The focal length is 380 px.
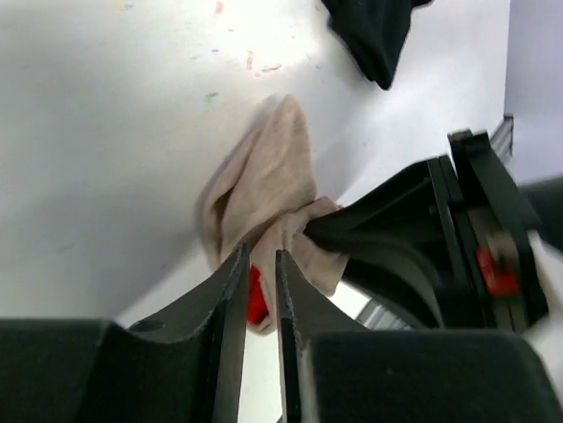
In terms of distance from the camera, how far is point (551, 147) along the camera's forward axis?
1.969ft

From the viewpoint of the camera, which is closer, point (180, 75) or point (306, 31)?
point (180, 75)

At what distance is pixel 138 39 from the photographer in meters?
0.140

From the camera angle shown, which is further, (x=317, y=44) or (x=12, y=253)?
(x=317, y=44)

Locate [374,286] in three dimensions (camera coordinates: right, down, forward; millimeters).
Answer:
(46, 37, 184)

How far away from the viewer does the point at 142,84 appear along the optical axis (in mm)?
144

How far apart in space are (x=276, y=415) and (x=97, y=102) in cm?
22.6

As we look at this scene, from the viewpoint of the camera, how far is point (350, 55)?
0.245m

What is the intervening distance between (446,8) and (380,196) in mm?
255

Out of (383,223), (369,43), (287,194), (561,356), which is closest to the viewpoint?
(561,356)

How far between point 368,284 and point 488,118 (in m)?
0.442

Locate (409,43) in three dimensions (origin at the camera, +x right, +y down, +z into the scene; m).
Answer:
(0.104, -0.136, 0.303)

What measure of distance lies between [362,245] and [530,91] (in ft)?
1.857

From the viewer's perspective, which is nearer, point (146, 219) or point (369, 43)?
point (146, 219)

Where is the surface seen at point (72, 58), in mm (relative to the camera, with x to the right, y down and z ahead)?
(-71, -51, 125)

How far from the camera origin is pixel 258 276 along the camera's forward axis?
0.181m

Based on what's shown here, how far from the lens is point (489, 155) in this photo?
156 mm

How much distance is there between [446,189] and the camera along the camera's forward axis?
0.155 meters

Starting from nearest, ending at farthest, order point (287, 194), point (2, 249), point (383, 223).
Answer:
1. point (2, 249)
2. point (383, 223)
3. point (287, 194)

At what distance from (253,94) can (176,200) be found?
67 millimetres

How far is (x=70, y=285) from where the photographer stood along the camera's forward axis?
137 mm

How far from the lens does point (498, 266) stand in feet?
0.357

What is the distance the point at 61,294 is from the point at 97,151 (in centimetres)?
5.4
